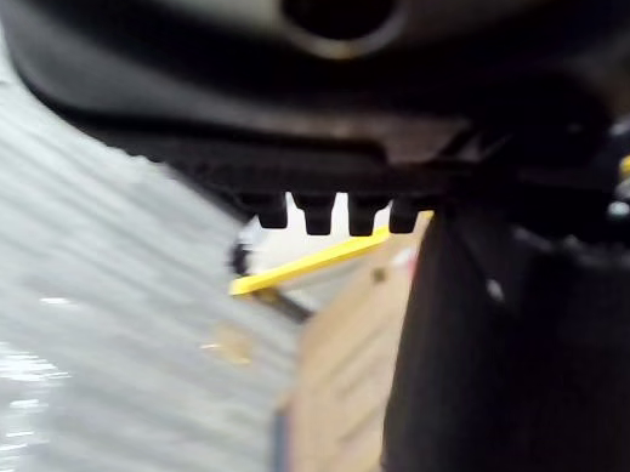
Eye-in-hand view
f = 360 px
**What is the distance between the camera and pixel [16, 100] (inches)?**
48.4in

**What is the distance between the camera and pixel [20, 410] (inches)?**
23.3in

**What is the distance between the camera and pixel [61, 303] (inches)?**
31.3in

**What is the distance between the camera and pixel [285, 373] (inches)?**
43.0in

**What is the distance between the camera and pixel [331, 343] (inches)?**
40.4in

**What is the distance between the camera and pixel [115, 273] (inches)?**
37.7in

